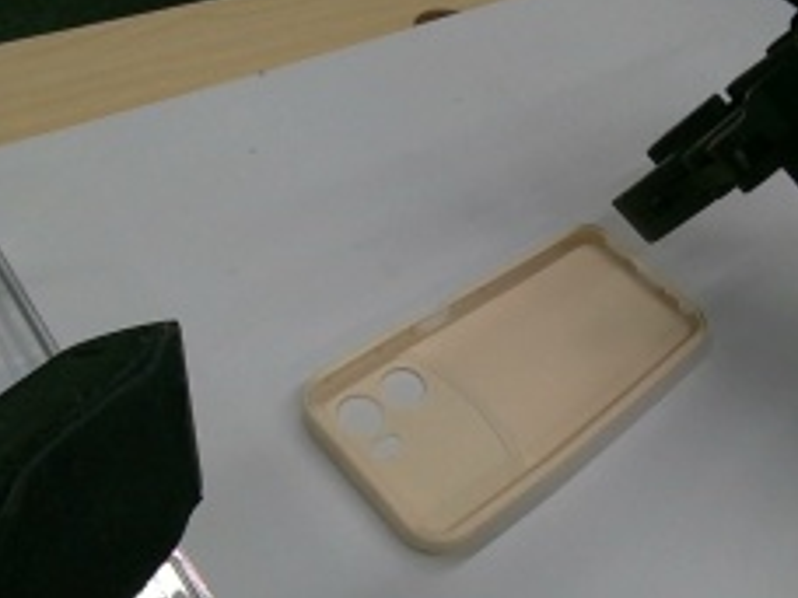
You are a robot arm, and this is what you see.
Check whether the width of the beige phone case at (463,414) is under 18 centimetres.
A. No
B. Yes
B. Yes
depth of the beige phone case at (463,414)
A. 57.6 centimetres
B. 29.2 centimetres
B. 29.2 centimetres
